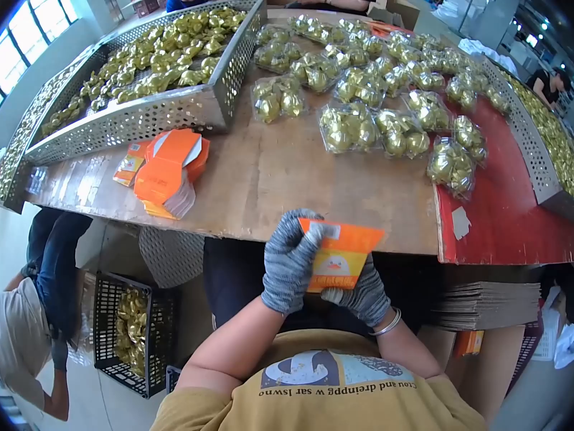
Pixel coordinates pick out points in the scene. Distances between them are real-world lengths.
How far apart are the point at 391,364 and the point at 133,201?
587mm

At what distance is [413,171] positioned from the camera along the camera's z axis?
43.1 cm

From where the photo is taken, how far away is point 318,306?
492mm

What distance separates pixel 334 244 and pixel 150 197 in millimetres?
342

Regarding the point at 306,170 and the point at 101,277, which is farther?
the point at 101,277

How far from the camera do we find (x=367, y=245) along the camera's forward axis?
0.927 feet

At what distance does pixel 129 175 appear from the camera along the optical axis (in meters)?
0.435

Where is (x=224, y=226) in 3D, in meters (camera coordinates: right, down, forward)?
(-0.116, 0.020, 0.402)

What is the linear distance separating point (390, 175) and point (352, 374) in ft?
1.248

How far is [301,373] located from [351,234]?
0.190 m

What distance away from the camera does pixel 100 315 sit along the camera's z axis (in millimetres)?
575

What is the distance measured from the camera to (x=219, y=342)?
0.281m

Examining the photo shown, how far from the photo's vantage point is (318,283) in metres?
0.310

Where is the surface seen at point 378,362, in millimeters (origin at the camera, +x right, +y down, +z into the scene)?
(126, 201, 236)

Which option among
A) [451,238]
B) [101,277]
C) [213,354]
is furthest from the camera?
[101,277]

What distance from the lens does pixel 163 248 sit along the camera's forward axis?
0.824 meters

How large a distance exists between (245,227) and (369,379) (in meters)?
0.319

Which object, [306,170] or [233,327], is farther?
[306,170]

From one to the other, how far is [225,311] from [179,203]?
0.248 metres

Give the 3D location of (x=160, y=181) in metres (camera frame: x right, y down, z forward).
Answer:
(-0.244, -0.066, 0.376)

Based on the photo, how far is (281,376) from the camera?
8.60 inches

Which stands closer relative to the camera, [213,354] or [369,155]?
[213,354]

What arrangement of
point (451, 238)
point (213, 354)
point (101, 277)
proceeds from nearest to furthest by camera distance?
point (213, 354) → point (451, 238) → point (101, 277)
